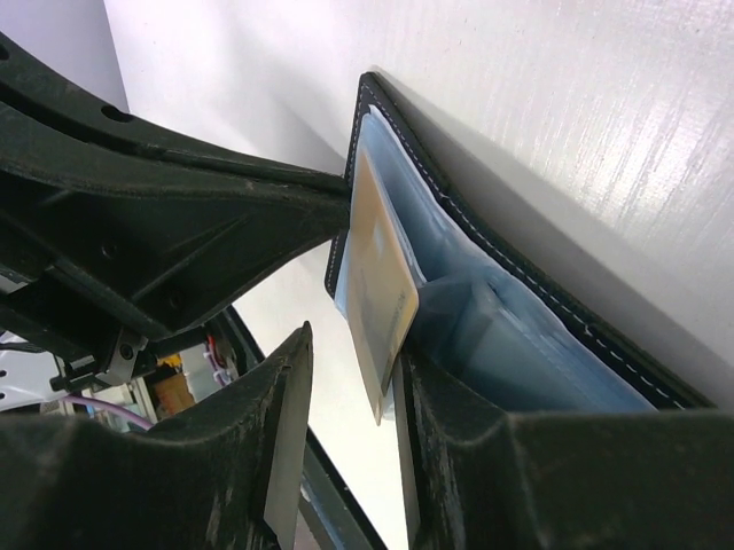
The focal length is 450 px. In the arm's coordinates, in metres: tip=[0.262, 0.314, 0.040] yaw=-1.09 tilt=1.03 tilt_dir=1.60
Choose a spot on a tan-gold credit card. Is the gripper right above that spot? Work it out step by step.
Tan-gold credit card: pixel (381, 287)
Spot straight below the gripper: (364, 331)
Gap right in the image ≈ 0.013 m
Gap up in the image ≈ 0.023 m
Image right, in the arm's axes = (cos(yaw), sin(yaw)) = (cos(-1.09), sin(-1.09)) = (0.462, -0.887)
Image up, in the arm's axes = (-sin(yaw), cos(yaw)) = (0.887, 0.462)
Move = gap right × image right + gap up × image up = 0.013 × (0.462, -0.887) + 0.023 × (0.887, 0.462) = (0.026, -0.001) m
New position = tip + move = (0.262, 0.314) + (0.026, -0.001) = (0.288, 0.313) m
Distance to move = √(0.026² + (-0.001)²) = 0.026 m
Lined up (within 0.02 m)? 0.026 ≥ 0.02, so no
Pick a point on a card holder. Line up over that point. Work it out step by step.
Card holder: pixel (496, 321)
Spot straight below the gripper: (364, 331)
Gap right in the image ≈ 0.050 m
Gap up in the image ≈ 0.029 m
Image right, in the arm's axes = (cos(yaw), sin(yaw)) = (cos(-1.09), sin(-1.09)) = (0.462, -0.887)
Image up, in the arm's axes = (-sin(yaw), cos(yaw)) = (0.887, 0.462)
Move = gap right × image right + gap up × image up = 0.050 × (0.462, -0.887) + 0.029 × (0.887, 0.462) = (0.049, -0.031) m
New position = tip + move = (0.262, 0.314) + (0.049, -0.031) = (0.311, 0.283) m
Distance to move = √(0.049² + (-0.031)²) = 0.058 m
Already lined up (within 0.02 m)? 0.058 ≥ 0.02, so no
